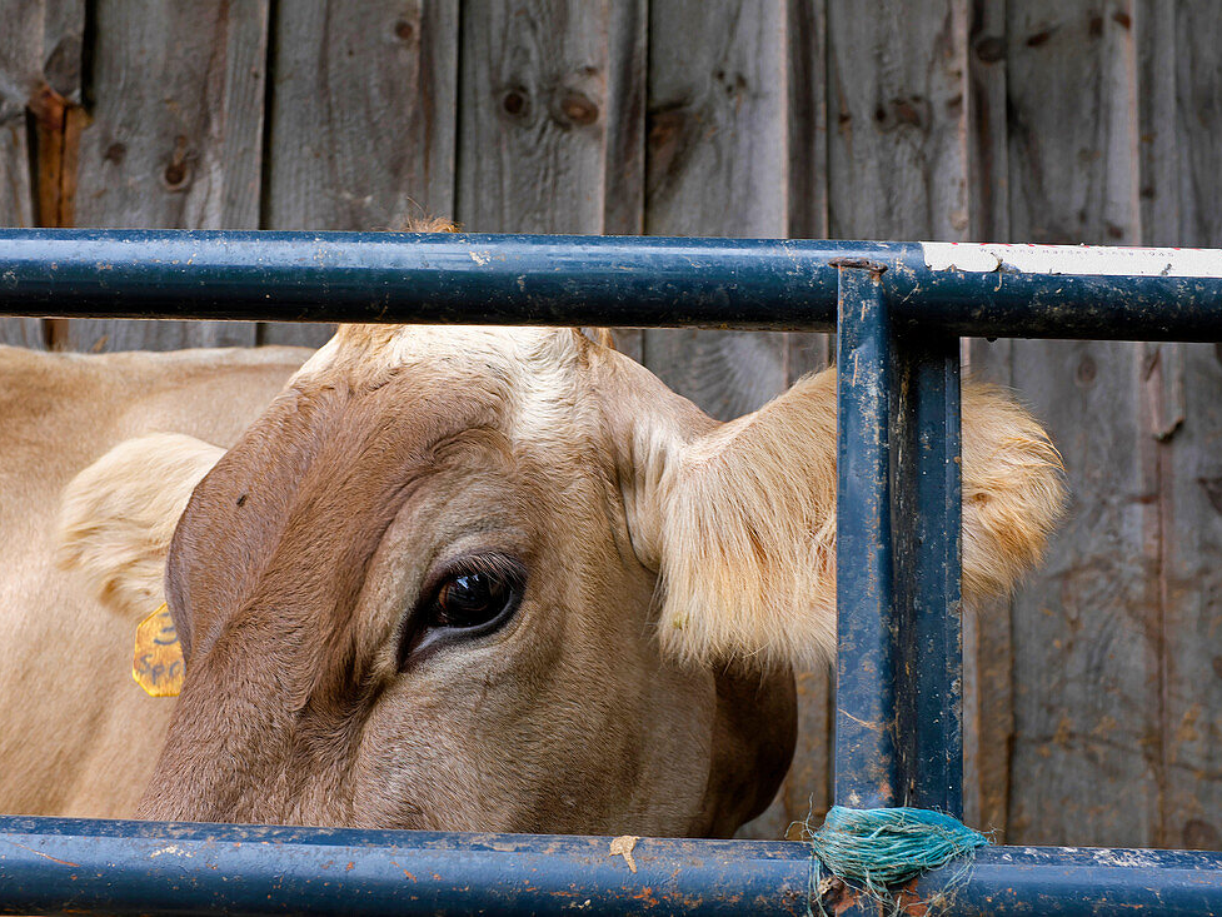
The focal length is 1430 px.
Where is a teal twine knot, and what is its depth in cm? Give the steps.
Location: (889, 845)
Edge pixels: (814, 848), (986, 838)
Size in the image = √((986 − 814)² + (848 − 838)²) = 172 px
Physical size ≈ 7.9 cm
Depth = focal length × physical size / size in the image = 1430 × 7.9 / 172 = 65.7 cm
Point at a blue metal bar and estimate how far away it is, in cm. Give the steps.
Location: (866, 558)
Edge pixels: (862, 264), (869, 806)
Size in the image = √((869 − 862)² + (806 − 264)²) = 542 px
Physical size ≈ 26.8 cm
Depth = focal length × physical size / size in the image = 1430 × 26.8 / 542 = 70.7 cm
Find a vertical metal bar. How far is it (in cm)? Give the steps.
Location: (896, 558)
Edge pixels: (883, 269), (904, 802)
Size in the image = √((904 − 883)² + (802 − 269)²) = 533 px
Physical size ≈ 27.0 cm
Depth = focal length × physical size / size in the image = 1430 × 27.0 / 533 = 72.4 cm
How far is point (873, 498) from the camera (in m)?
0.712
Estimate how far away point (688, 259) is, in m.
0.724
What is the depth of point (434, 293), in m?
0.725
